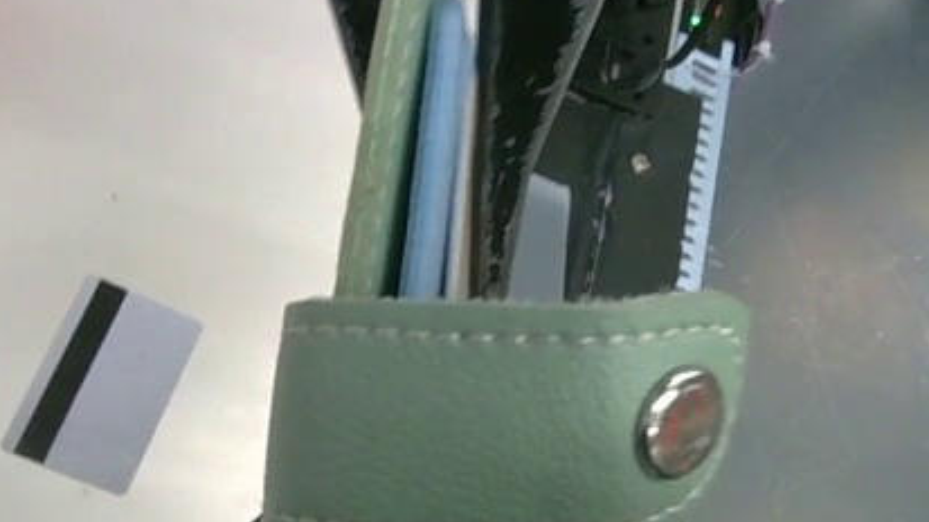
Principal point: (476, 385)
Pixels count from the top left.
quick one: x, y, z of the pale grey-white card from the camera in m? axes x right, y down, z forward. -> (-0.162, -0.001, 0.419)
